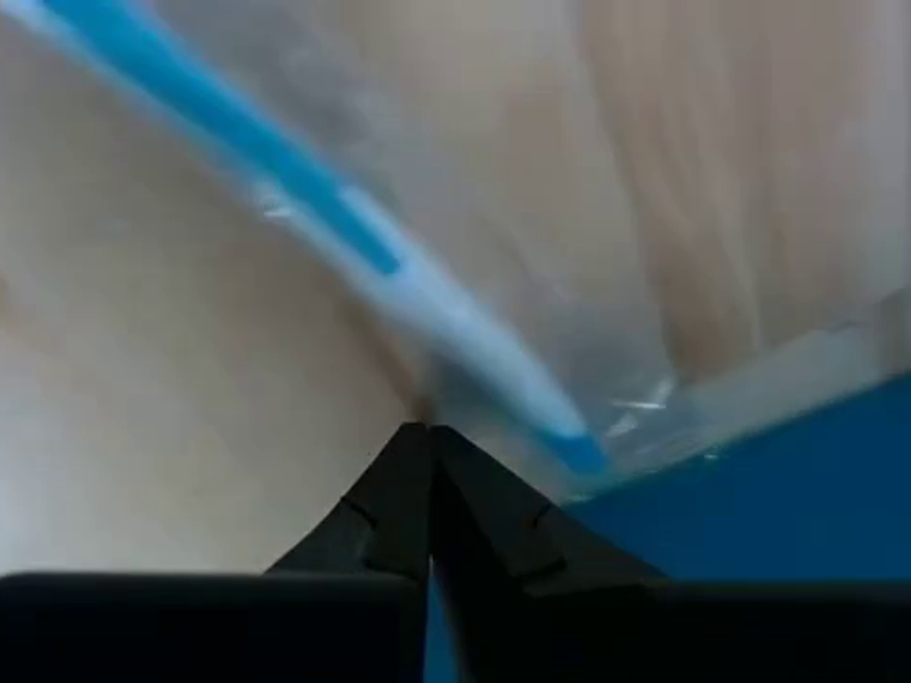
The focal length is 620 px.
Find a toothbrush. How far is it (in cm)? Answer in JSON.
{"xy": [107, 29], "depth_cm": 7.3}
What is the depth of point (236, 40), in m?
0.076
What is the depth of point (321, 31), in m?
0.077
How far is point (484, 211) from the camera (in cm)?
9.3
